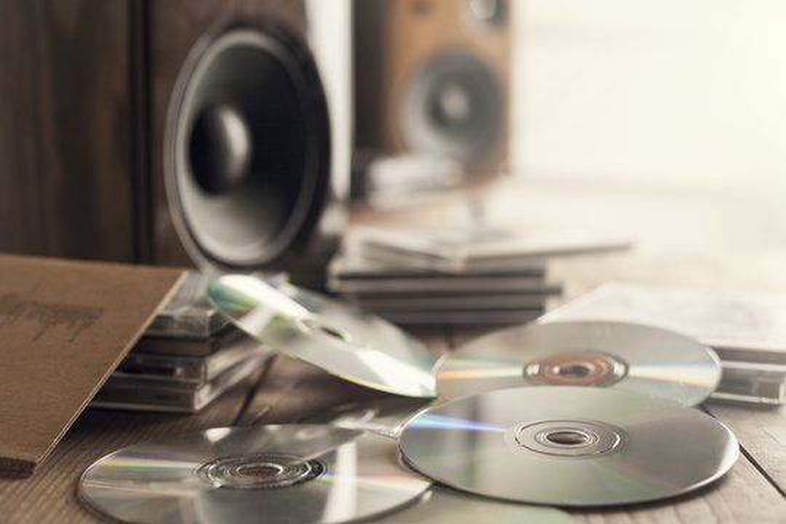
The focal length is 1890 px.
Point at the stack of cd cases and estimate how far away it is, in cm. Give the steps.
Position in the image: (438, 277)
Opposite edges: (331, 265), (561, 291)
Size in pixels = √((561 - 331)² + (291 - 265)²) = 231 px
Physical size ≈ 11.9 cm
Distance = focal length × physical size / size in pixels = 1890 × 11.9 / 231 = 97.4 cm
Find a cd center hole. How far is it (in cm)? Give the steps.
Position in the image: (261, 470)
Opposite edges: (237, 472), (283, 470)
Size in pixels = √((283 - 237)² + (472 - 470)²) = 46 px
Physical size ≈ 1.6 cm
Distance = focal length × physical size / size in pixels = 1890 × 1.6 / 46 = 65.7 cm
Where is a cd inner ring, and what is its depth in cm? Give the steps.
Position in the image: (259, 470)
Opposite edges: (198, 473), (325, 469)
Size in pixels = √((325 - 198)² + (473 - 469)²) = 127 px
Physical size ≈ 4.5 cm
Distance = focal length × physical size / size in pixels = 1890 × 4.5 / 127 = 67.0 cm
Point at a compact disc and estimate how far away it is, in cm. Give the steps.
Position in the image: (568, 447)
Opposite edges: (399, 441), (737, 450)
Size in pixels = √((737 - 399)² + (450 - 441)²) = 338 px
Physical size ≈ 12.3 cm
Distance = focal length × physical size / size in pixels = 1890 × 12.3 / 338 = 68.8 cm
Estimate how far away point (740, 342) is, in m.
0.822
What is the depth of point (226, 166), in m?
0.982
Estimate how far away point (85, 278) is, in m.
0.800
